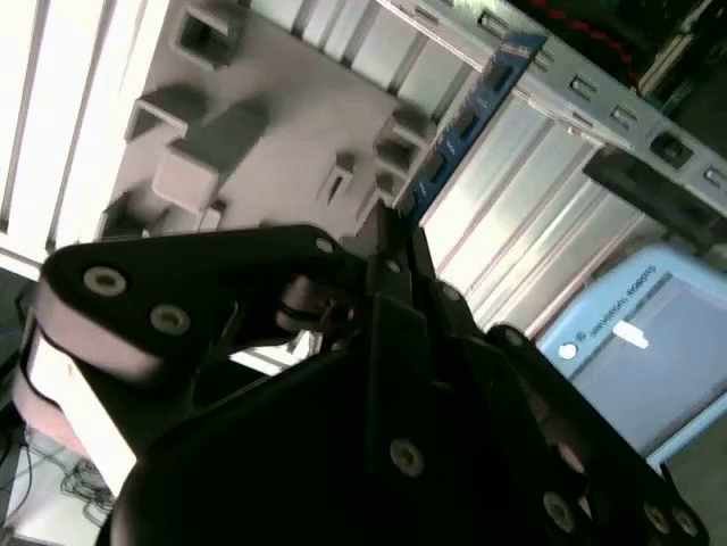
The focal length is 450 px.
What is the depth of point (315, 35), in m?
0.31
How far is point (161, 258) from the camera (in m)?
0.09
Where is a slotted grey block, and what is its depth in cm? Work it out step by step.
Location: (175, 105)
Endpoints: (131, 114), (205, 108)
Size in the image = √((205 - 131)² + (114 - 108)²) = 74 px
Physical size ≈ 5.2 cm
Distance = focal length × physical size / size in the image = 450 × 5.2 / 74 = 31.6 cm
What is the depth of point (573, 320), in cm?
40.0
